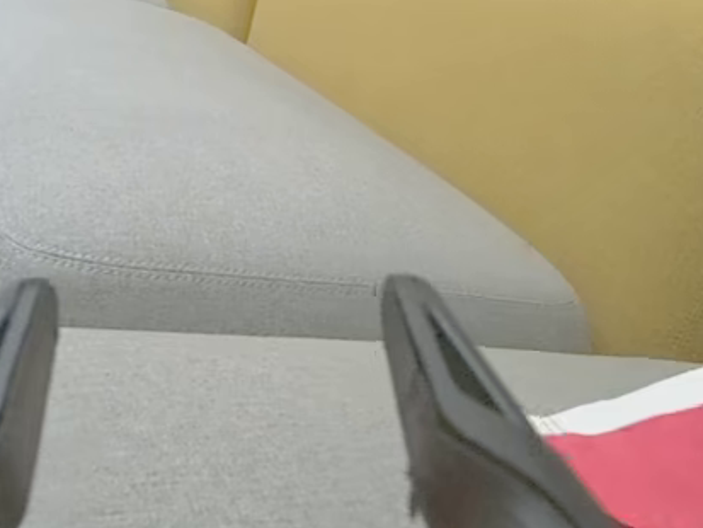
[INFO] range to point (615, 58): 84.4 cm
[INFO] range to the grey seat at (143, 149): 65.1 cm
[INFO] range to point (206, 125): 75.0 cm
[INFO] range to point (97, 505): 25.1 cm
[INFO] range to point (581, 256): 84.6 cm
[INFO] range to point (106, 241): 53.3 cm
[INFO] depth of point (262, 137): 77.3 cm
